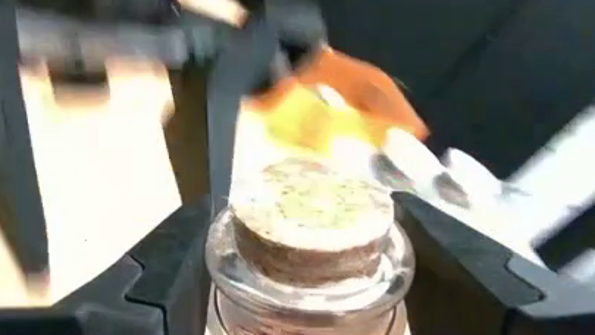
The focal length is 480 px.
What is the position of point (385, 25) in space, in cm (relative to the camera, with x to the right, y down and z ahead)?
(24.9, -40.6, 136.0)

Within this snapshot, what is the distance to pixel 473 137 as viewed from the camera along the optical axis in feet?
5.80

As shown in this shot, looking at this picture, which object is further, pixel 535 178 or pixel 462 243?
pixel 535 178

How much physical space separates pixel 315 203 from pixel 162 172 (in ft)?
1.07

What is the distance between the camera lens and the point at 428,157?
1.382 ft

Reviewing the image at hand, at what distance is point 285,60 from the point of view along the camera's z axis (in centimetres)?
21.1

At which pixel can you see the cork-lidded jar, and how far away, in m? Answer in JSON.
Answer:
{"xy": [309, 269], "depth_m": 0.080}

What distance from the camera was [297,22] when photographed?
19.1cm

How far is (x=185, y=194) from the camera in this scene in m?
0.17

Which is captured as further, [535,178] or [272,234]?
[535,178]

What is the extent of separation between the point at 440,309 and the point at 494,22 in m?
1.51

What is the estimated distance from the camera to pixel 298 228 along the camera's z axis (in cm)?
8.2

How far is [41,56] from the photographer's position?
148 millimetres

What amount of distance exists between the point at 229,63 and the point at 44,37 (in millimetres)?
62

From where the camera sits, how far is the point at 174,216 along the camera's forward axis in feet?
0.30

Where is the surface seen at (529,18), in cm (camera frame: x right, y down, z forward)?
(67.7, -43.9, 142.4)

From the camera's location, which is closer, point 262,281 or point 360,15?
point 262,281

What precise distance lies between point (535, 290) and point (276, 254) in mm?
37
